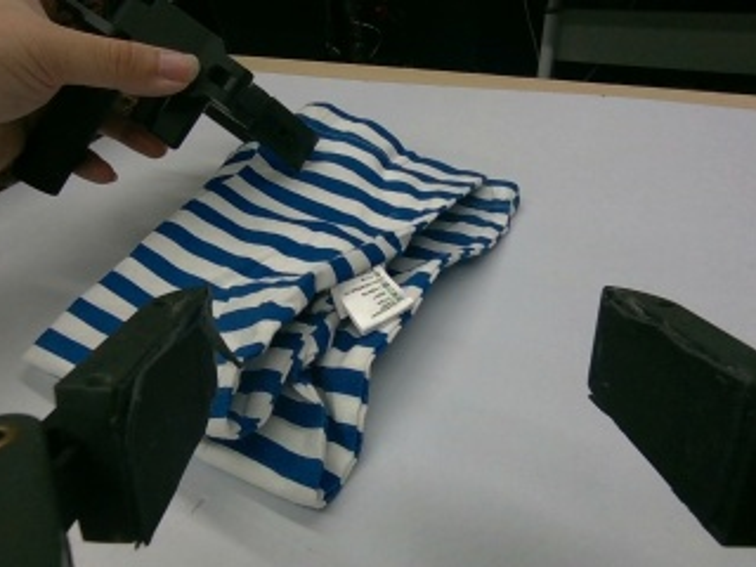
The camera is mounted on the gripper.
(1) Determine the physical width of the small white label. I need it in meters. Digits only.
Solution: 0.027
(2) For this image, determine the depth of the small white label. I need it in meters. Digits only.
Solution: 0.200
